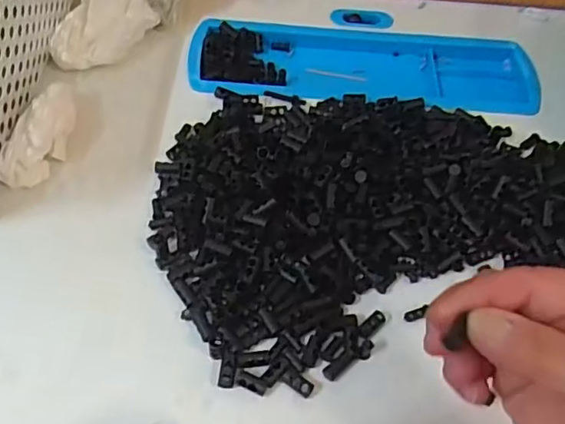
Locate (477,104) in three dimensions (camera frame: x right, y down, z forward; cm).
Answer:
(16.8, -9.3, 49.5)

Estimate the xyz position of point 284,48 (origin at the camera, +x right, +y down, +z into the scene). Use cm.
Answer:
(0.2, -14.9, 52.2)

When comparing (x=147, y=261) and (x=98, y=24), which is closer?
(x=147, y=261)

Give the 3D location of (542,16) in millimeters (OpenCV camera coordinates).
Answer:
(251, -189, 556)

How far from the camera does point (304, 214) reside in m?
0.381

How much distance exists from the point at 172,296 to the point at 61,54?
23.4cm

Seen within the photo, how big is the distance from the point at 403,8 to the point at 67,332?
0.416 meters

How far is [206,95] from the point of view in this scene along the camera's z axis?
461 mm

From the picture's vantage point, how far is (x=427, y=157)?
42.0 centimetres

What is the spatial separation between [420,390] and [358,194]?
0.134m

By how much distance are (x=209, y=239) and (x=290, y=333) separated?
0.259 ft

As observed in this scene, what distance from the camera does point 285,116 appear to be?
448 millimetres

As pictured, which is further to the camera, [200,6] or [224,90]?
[200,6]

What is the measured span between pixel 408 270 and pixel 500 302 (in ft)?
0.472

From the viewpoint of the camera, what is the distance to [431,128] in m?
0.439

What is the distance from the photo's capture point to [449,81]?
0.512m

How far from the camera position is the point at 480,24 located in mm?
546

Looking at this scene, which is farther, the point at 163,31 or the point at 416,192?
the point at 163,31

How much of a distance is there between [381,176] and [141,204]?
168 mm

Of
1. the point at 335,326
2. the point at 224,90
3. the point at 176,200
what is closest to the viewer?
the point at 335,326

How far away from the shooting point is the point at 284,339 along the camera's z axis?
0.343 meters

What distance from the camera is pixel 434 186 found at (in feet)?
1.330

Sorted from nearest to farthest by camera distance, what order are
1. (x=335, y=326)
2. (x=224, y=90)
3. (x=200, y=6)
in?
(x=335, y=326) → (x=224, y=90) → (x=200, y=6)
